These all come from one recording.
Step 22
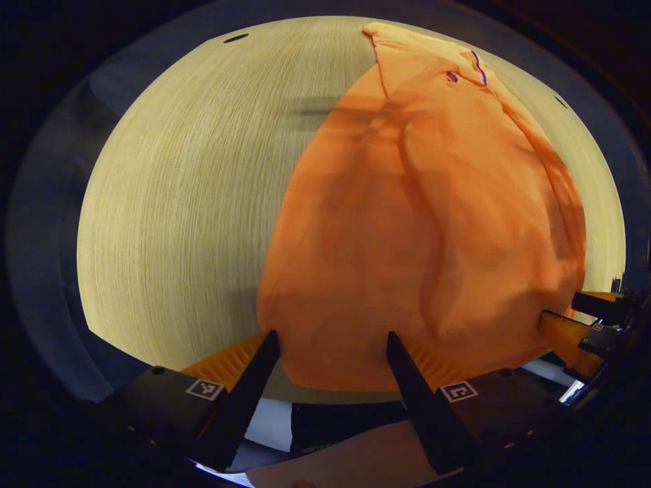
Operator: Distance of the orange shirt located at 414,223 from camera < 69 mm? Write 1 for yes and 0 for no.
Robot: 0
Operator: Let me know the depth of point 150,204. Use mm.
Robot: 157 mm
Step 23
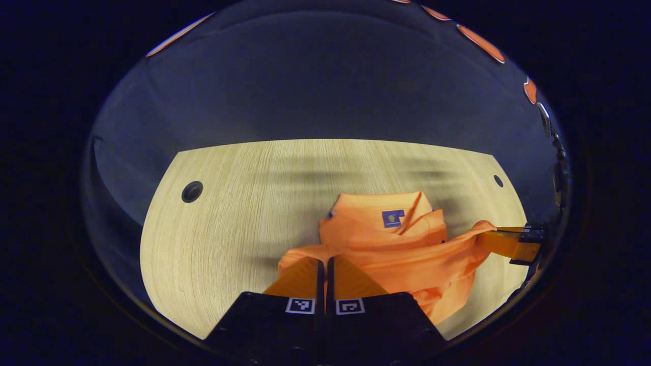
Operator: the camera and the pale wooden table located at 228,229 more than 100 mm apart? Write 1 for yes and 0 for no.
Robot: 1
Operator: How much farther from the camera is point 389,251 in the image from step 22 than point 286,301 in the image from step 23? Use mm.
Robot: 76 mm
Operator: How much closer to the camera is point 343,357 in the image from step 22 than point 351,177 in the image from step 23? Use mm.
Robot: 130 mm
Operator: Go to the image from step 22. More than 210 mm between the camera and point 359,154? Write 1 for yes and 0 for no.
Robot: 0
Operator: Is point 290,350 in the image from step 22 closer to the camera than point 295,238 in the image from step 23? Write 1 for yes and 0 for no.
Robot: 1
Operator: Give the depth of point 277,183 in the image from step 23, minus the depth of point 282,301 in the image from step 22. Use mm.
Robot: 108 mm
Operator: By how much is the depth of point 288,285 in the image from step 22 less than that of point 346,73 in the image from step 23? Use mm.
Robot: 80 mm
